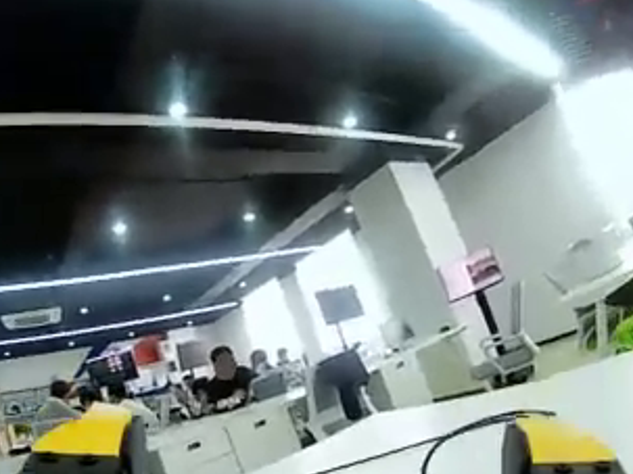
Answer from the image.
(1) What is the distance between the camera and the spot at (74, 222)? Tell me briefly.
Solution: Estimated at 385 cm.
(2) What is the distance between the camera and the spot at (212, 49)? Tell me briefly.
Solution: Estimated at 257 cm.
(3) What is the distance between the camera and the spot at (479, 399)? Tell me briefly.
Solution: Estimated at 86 cm.
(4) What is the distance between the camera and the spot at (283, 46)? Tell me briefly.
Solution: Estimated at 279 cm.
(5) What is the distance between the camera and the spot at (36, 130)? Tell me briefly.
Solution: Estimated at 257 cm.
